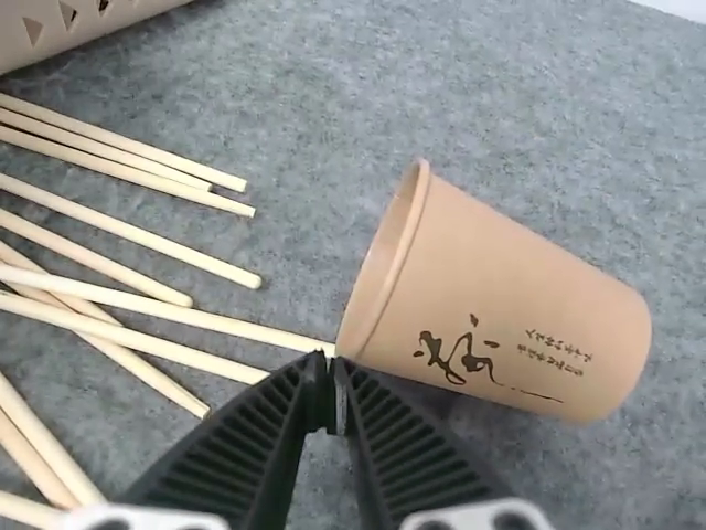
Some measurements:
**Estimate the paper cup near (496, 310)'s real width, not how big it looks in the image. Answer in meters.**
0.048

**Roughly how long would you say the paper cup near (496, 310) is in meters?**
0.087

